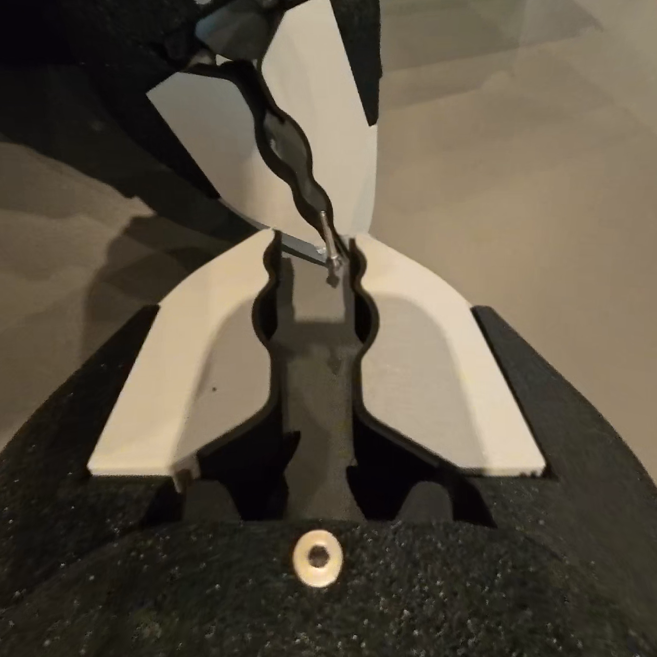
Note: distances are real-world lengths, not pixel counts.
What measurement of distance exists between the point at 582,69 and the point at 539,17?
0.206 feet

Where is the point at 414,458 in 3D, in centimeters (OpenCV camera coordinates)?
(1.3, 1.9, 6.9)

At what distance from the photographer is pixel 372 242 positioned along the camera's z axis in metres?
0.116

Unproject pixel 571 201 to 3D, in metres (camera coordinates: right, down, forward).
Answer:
(0.139, -0.075, 0.234)

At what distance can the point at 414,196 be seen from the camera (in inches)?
8.24

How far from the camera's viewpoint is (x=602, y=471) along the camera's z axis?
0.066 meters

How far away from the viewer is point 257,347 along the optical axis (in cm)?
8.4

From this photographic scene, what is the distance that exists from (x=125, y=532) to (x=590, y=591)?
5.5cm

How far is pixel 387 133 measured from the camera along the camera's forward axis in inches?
8.72

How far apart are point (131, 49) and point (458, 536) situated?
0.141 metres

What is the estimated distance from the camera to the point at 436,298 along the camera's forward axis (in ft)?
0.317

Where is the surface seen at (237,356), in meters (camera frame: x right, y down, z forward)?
(-0.018, 0.004, 0.082)

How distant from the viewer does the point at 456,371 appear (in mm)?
80

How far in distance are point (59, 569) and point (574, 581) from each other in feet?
0.196

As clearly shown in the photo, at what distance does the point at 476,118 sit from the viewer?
24.4 centimetres

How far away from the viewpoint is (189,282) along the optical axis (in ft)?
0.326
